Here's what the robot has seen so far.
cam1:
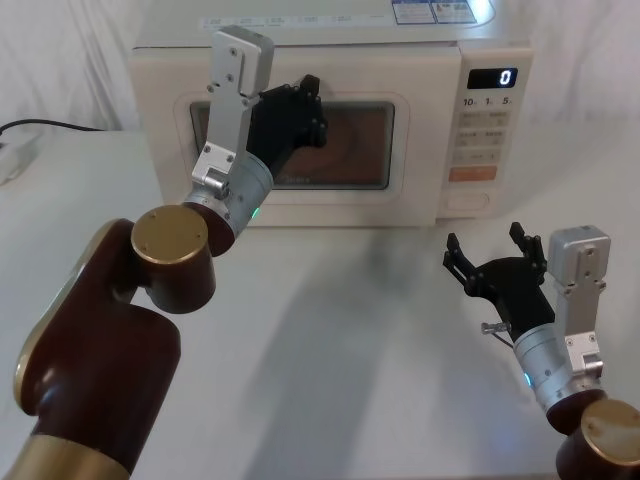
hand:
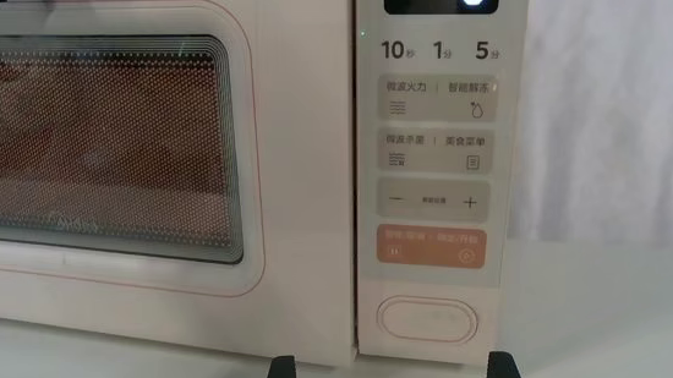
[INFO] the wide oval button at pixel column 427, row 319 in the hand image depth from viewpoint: 278 millimeters
